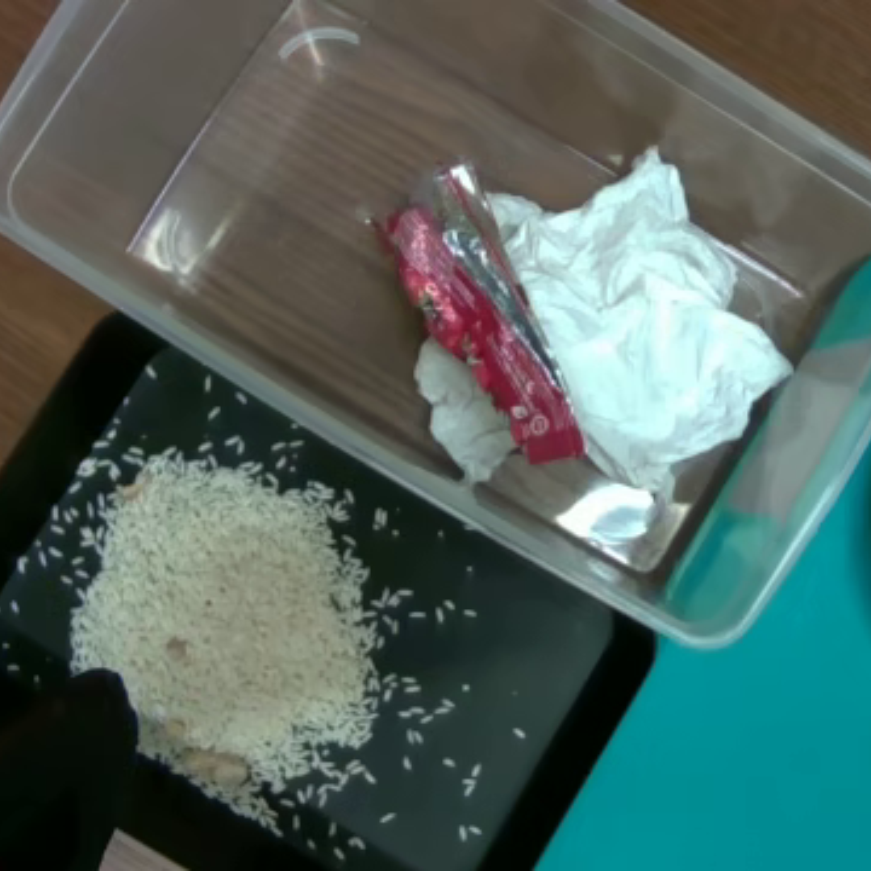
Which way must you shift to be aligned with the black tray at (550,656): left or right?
To reach the black tray at (550,656), the hand has to go right.
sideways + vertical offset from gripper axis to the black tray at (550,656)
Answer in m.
To center the black tray at (550,656) on the tool axis, the gripper moves 0.017 m to the right and 0.178 m down.
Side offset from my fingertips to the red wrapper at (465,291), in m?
To be in line with the red wrapper at (465,291), the fingertips should slide 0.020 m to the left.
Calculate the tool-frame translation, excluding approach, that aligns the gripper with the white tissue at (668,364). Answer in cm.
The sideways and vertical offset from the gripper's axis to the white tissue at (668,364) is 6.8 cm to the right and 5.2 cm down.
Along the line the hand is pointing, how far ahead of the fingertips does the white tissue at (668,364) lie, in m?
The forward distance from the fingertips along the approach axis to the white tissue at (668,364) is 0.256 m.
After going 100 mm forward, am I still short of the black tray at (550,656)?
Yes.
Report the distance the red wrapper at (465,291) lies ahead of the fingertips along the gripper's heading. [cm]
Along the tool axis, the red wrapper at (465,291) sits beyond the tool tip by 24.7 cm.
